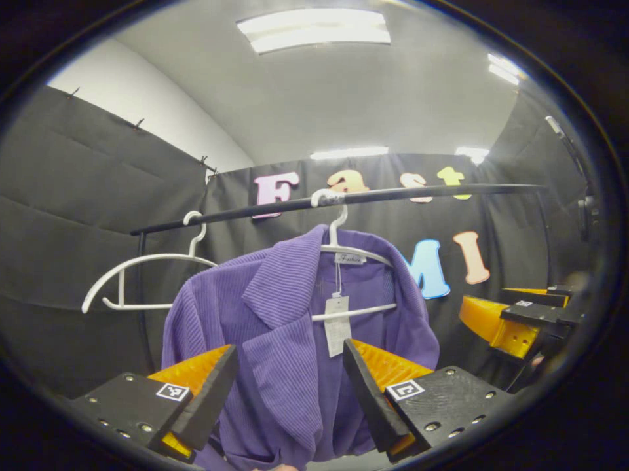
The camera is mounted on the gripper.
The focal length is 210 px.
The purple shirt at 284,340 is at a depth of 0.170m.
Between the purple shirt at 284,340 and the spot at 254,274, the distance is 0.084m.
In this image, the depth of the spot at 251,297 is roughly 0.191m.
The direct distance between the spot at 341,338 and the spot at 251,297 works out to 0.148m.
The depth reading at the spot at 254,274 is 0.209m.
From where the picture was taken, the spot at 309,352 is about 0.176m away.
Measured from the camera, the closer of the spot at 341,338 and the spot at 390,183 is the spot at 341,338.
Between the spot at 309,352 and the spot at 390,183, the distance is 1.061m.
